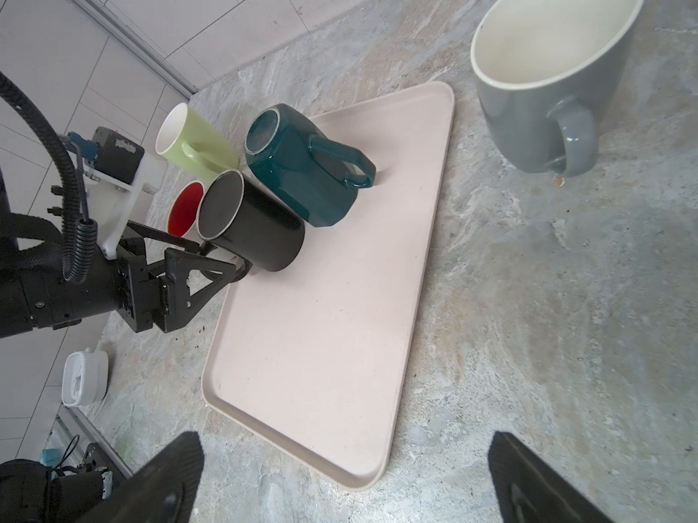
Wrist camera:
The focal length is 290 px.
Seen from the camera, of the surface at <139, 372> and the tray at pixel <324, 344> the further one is the surface at <139, 372>.
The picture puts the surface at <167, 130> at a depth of 478 mm.
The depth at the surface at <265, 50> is 621 mm.
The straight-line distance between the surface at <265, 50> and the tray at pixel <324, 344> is 594 mm.
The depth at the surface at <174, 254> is 273 mm.
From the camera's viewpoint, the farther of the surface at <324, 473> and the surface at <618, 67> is the surface at <324, 473>.
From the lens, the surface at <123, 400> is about 495 mm away.
